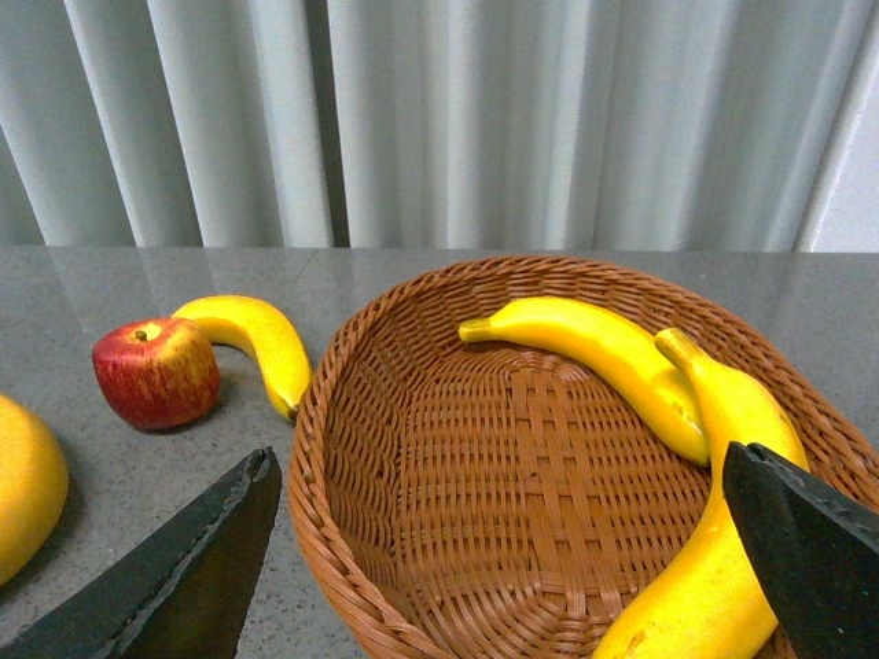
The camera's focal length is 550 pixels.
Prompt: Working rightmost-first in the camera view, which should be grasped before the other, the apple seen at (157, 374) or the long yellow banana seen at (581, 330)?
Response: The long yellow banana.

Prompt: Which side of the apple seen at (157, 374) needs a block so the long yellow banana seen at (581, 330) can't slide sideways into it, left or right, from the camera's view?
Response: Right.

